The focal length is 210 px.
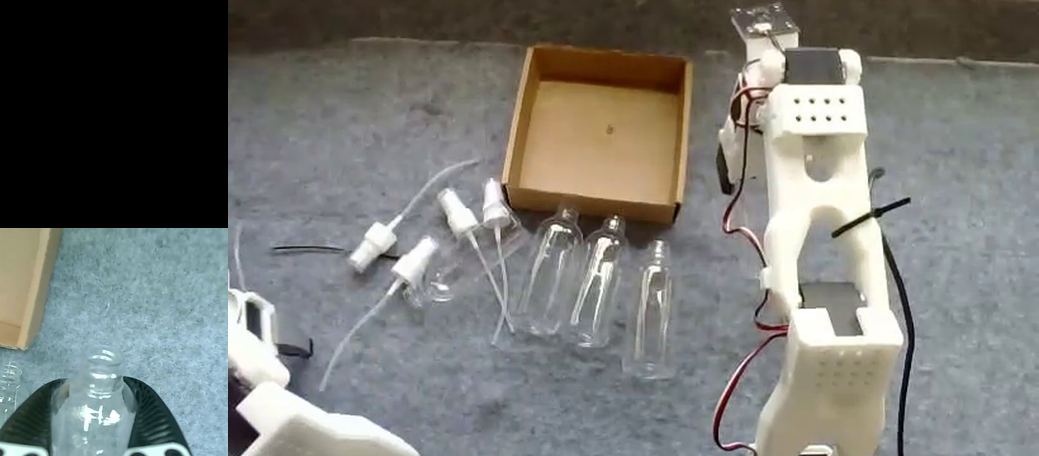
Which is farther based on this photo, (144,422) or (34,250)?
(34,250)

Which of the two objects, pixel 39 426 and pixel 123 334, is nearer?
pixel 39 426

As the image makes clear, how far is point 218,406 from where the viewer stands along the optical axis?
0.21 metres

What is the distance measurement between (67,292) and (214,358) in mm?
143

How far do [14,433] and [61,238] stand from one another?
143 mm

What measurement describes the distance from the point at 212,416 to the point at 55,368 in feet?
0.53

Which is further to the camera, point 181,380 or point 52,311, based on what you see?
point 181,380

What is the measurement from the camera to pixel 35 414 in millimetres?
89

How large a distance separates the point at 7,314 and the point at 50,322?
0.04 meters

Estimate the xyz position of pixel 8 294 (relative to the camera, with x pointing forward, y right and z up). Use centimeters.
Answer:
(17.3, -8.7, 3.9)

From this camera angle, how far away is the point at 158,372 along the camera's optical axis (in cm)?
20.2

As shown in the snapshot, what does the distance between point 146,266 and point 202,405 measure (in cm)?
14.2

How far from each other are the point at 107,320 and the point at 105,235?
6.6 cm

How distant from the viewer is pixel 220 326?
19.0cm

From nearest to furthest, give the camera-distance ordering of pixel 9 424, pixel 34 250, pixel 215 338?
pixel 9 424 < pixel 34 250 < pixel 215 338

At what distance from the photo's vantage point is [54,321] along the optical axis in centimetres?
18.3

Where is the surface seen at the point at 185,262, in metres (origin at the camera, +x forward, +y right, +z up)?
(0.173, 0.057, 0.063)

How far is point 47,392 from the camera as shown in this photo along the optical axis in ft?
0.34

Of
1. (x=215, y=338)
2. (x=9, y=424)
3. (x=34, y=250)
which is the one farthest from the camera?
(x=215, y=338)

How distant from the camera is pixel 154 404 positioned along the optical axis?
9.8cm

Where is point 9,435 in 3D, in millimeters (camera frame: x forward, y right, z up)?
(76, -38, -34)

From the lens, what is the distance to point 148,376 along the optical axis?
20.2cm

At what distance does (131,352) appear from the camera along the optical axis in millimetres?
194
